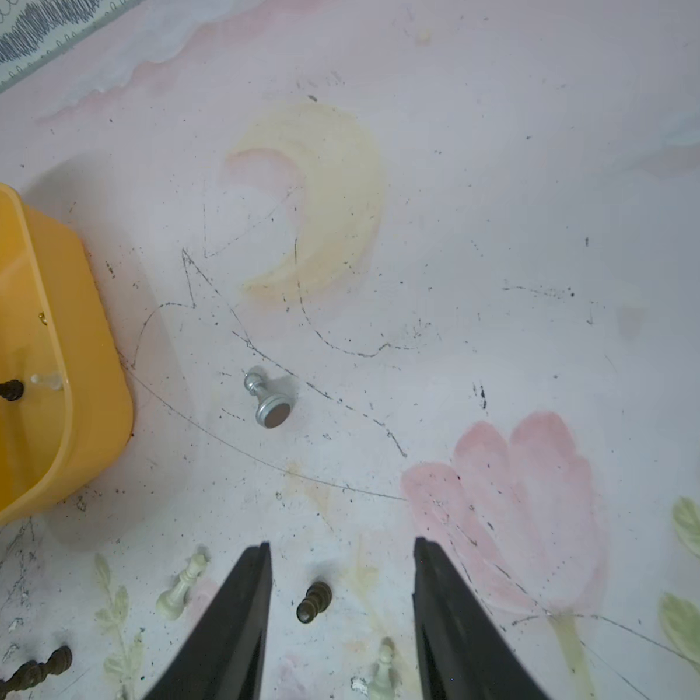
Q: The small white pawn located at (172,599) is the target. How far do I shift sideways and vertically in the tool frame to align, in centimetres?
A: It's 11.3 centimetres left and 17.9 centimetres down in the gripper's frame.
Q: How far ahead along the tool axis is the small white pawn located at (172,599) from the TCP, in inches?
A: About 4.1 inches.
